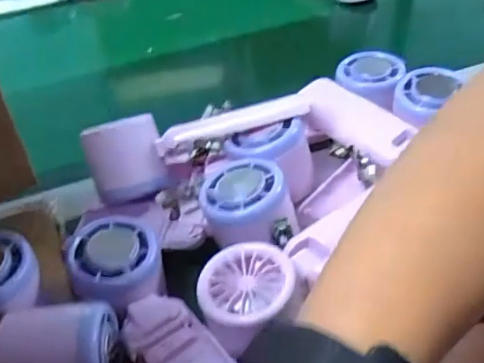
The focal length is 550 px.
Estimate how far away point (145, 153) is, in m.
0.38
